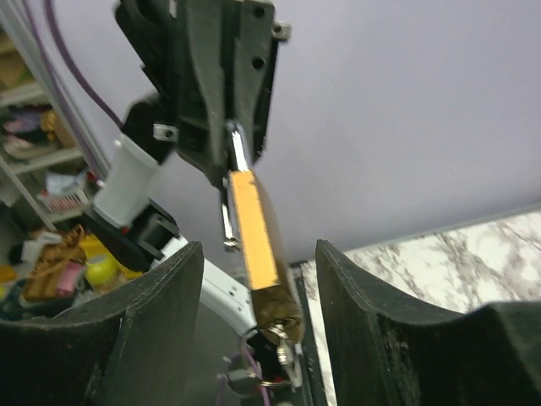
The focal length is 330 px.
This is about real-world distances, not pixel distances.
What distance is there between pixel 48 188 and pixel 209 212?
1.817 m

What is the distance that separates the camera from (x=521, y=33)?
0.617 metres

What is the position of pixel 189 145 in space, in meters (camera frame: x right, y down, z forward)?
(-0.054, -0.039, 0.217)

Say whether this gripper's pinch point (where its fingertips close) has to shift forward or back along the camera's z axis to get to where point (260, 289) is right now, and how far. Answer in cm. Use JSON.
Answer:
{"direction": "back", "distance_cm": 3.8}

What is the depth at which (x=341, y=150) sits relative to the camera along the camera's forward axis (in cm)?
71.5

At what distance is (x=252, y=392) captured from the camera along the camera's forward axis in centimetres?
58.7

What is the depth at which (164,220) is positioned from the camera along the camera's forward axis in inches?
20.63

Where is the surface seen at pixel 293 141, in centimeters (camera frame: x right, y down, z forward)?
(4.4, -13.2, 69.6)

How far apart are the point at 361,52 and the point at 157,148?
44.5 centimetres

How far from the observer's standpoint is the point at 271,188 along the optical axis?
0.753m

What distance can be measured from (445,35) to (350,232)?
1.522ft

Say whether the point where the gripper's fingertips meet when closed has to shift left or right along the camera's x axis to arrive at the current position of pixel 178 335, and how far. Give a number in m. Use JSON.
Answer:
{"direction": "left", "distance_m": 0.025}

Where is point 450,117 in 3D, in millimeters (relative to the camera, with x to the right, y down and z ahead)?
(377, -185, 695)

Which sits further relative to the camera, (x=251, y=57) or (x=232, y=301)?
(x=232, y=301)

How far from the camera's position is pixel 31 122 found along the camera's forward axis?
1899 mm

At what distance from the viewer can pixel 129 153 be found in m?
0.373

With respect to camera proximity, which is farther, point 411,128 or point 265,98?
point 411,128

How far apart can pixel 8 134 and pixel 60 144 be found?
0.920 ft

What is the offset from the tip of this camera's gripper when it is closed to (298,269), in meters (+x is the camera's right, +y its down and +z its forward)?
(0.070, 0.139, 0.667)

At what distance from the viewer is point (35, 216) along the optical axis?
90.92 inches

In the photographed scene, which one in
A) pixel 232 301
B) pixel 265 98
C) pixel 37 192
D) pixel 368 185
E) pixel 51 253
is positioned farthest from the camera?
pixel 37 192

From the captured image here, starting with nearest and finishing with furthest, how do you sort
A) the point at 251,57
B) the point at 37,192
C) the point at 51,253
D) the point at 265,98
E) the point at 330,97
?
the point at 251,57 < the point at 265,98 < the point at 330,97 < the point at 51,253 < the point at 37,192

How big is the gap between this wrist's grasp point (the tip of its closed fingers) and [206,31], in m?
0.132

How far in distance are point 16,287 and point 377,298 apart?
2.492 m

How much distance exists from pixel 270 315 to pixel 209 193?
2.112 ft

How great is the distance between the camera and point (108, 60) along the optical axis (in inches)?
22.22
